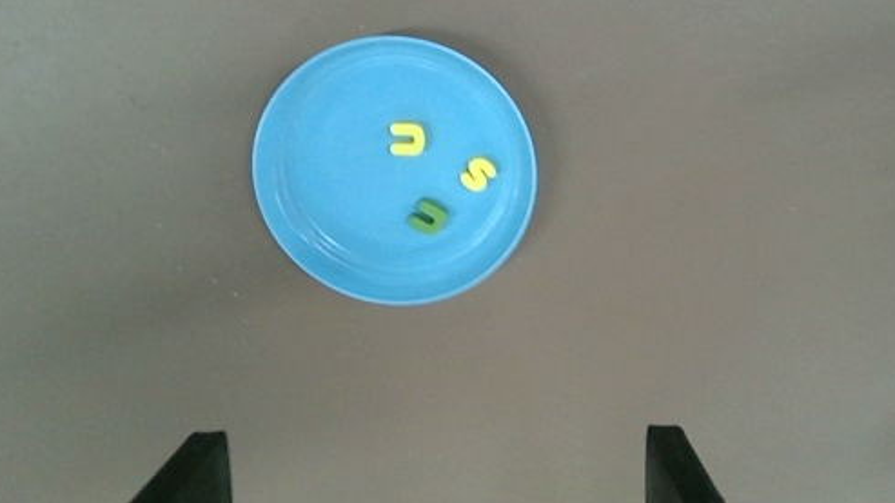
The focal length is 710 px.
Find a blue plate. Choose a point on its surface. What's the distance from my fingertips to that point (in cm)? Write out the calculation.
Where the fingertips would meet: pixel (442, 444), depth ≈ 16.4 cm
Blue plate: pixel (385, 226), depth ≈ 52.3 cm
Ahead = object depth - fingertip depth = 52.3 - 16.4 = 35.9 cm
Right of the fingertips ≈ -6.5 cm
Down from the fingertips ≈ -2.7 cm
Straight-line distance = sqrt(ahead^2 + right^2 + down^2) = sqrt(35.9^2 + (-6.5)^2 + (-2.7)^2) = 36.6 cm
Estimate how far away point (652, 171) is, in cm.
52.0
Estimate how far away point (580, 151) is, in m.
0.514
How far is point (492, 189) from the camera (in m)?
0.513
